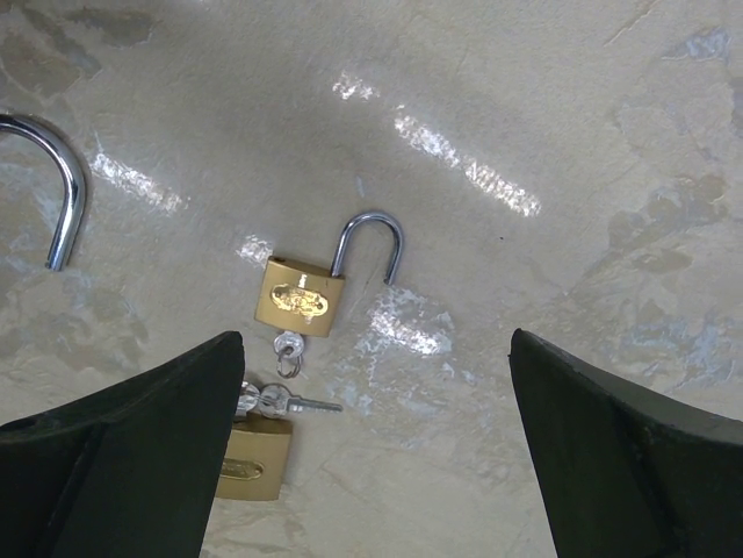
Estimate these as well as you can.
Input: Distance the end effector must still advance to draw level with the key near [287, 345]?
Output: 0.042 meters
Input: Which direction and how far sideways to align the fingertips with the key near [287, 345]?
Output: 0.045 meters to the left
